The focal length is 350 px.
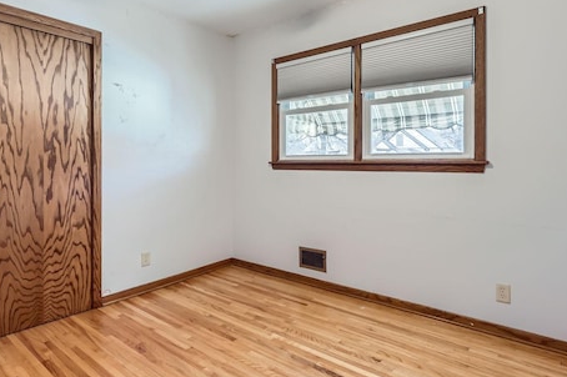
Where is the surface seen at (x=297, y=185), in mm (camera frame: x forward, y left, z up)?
(3379, -139, 36)

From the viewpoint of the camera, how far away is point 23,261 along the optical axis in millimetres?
2442

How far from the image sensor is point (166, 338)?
233 centimetres

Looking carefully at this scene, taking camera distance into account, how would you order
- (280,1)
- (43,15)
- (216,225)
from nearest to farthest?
(43,15) < (280,1) < (216,225)

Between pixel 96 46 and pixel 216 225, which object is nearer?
pixel 96 46

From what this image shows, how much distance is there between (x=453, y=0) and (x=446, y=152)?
107cm

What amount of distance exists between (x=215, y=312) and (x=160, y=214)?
3.53 feet

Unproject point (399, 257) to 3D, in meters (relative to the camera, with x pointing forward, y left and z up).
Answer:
(2.77, -0.90, -0.54)

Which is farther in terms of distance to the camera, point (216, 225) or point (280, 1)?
point (216, 225)

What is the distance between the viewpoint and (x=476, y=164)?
2355 mm

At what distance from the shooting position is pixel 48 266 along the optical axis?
2.56 metres

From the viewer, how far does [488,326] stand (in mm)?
2383

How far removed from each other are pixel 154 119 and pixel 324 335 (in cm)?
228

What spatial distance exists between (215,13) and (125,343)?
2.79m

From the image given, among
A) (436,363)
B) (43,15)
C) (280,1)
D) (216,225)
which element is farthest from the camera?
(216,225)

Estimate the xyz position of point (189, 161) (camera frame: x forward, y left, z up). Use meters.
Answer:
(3.48, 0.93, 0.27)

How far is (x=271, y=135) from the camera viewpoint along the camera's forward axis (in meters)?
3.56

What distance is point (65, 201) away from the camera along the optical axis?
103 inches

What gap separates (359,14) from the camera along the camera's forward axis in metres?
2.87

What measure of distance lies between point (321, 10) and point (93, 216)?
260 centimetres

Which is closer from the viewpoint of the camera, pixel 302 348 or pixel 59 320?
pixel 302 348

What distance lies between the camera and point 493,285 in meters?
2.37

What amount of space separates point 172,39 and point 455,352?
3357mm
